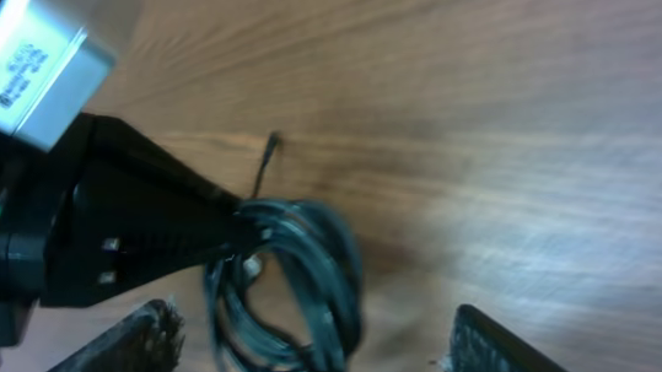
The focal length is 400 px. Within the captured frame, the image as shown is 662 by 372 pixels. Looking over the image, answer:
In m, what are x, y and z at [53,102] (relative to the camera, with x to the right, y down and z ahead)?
(-0.074, -0.022, 0.103)

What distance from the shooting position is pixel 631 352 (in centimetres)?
18.8

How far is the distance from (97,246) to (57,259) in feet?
0.043

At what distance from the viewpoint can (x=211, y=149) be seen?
0.374m

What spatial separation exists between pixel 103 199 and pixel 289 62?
246 mm

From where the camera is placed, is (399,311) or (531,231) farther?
(399,311)

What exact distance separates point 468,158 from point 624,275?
0.097 meters

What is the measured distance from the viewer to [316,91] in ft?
1.059

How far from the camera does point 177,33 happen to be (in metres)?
0.454

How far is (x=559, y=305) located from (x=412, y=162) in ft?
0.378

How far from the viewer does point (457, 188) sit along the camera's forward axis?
0.809 ft

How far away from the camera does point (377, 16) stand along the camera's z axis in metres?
0.308

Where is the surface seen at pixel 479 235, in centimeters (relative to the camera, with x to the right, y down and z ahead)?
(8.6, 2.8, 23.4)

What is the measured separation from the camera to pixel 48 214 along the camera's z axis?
119mm

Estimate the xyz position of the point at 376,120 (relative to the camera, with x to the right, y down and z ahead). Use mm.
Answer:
(33, -47, 287)

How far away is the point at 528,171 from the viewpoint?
0.228 meters

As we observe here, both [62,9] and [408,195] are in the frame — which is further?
[408,195]

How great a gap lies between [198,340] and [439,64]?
0.938 ft

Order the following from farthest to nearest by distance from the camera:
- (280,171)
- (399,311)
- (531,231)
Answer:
(280,171)
(399,311)
(531,231)

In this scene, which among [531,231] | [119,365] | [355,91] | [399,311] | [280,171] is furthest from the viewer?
[280,171]

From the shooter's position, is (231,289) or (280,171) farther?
(280,171)

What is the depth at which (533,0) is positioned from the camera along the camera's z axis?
0.811 feet

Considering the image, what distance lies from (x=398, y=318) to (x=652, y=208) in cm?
14.4
